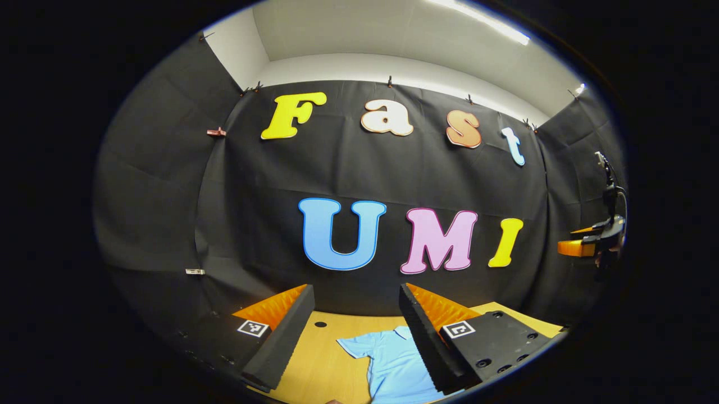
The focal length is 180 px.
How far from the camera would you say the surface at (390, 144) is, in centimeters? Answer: ~71.4 centimeters
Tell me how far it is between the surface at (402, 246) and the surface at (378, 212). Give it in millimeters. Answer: ~178 millimeters
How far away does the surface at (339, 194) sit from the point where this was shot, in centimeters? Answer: ~67.6 centimeters
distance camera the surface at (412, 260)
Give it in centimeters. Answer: ~68.1 centimeters
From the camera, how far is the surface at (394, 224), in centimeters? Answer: ~68.2 centimeters
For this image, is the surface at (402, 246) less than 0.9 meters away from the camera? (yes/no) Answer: yes
